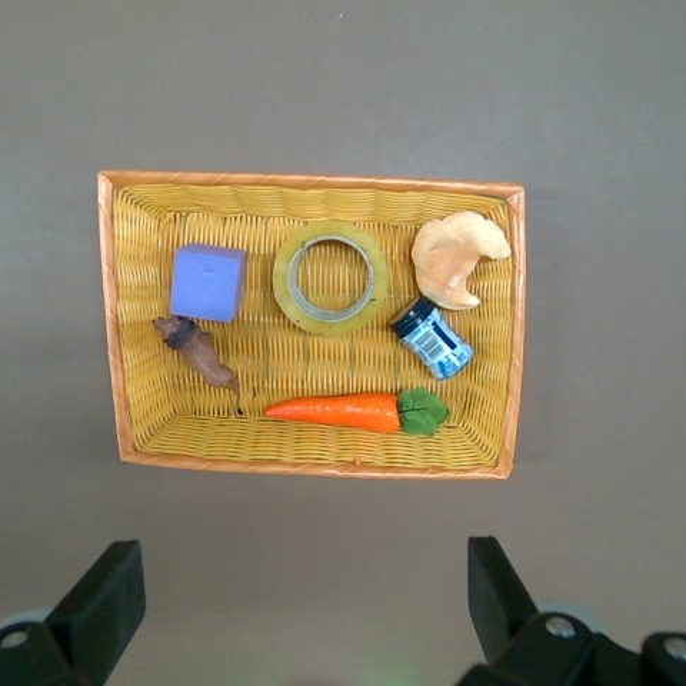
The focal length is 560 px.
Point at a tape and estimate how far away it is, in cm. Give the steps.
Location: (329, 322)
Opposite edges: (273, 277), (388, 277)
Span in the image = 388 - 273 = 115 px
True span ~ 10.9 cm
Distance from the camera = focal length * true span / span in the image = 560 * 10.9 / 115 = 53.1 cm
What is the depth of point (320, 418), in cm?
58.6
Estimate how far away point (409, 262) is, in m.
0.57
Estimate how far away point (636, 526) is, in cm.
61.6
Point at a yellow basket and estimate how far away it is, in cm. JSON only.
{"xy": [176, 422], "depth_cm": 59.1}
